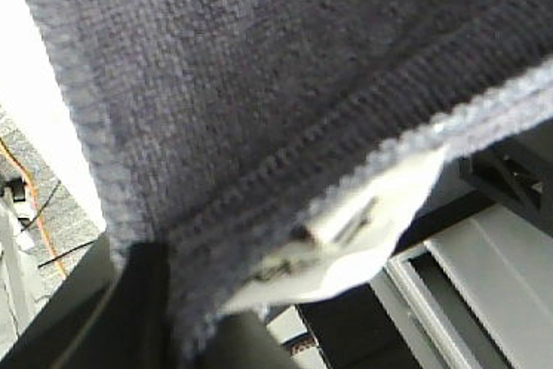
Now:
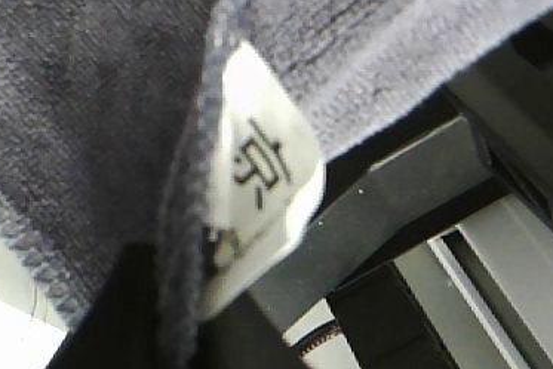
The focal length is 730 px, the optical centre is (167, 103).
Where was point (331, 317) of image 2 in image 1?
[305, 325]
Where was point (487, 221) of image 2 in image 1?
[456, 237]
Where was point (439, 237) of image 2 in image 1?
[407, 259]
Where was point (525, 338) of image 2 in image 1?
[488, 353]
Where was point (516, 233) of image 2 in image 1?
[484, 248]
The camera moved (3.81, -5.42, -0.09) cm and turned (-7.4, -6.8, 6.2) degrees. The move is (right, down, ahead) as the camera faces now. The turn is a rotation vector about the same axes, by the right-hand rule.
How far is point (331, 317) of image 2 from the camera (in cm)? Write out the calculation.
In image 1: (305, 325)
Lens distortion: small
Corrected for the turn = (305, 325) rotated by (7.4, 6.8, -6.2) degrees = (410, 210)
Parallax in y = 210 - 317 = -107 px
Pixels from centre = 210 - 103 = 107 px
Depth = (focal length * move down - pixels from centre * move ahead) / parallax = (730 * (-5.42) - 107 * (-0.09)) / (-107) = (-3956.6 - (-9.63)) / (-107) = -3946.97 / (-107) = 36.9 cm
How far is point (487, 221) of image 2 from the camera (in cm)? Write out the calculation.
In image 1: (456, 237)
Lens distortion: small
Corrected for the turn = (456, 237) rotated by (7.4, 6.8, -6.2) degrees = (566, 108)
Parallax in y = 108 - 221 = -113 px
Pixels from centre = 108 - 103 = 5 px
Depth = (focal length * move down - pixels from centre * move ahead) / parallax = (730 * (-5.42) - 5 * (-0.09)) / (-113) = (-3956.6 - (-0.45)) / (-113) = -3956.15 / (-113) = 35.0 cm
